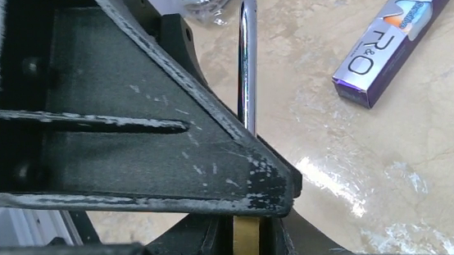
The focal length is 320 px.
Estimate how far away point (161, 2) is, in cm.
58.2
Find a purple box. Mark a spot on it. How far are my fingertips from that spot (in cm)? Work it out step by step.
Where the fingertips would meet: pixel (246, 192), depth ~ 14.9 cm
Purple box: pixel (395, 34), depth ~ 36.1 cm
Ahead = object depth - fingertip depth = 36.1 - 14.9 = 21.2 cm
Right of the fingertips ~ 16.6 cm
Down from the fingertips ~ -15.3 cm
Distance = sqrt(ahead**2 + right**2 + down**2) = sqrt(21.2**2 + 16.6**2 + (-15.3)**2) = 31.0 cm
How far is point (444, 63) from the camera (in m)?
0.368
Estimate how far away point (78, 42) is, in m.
0.097
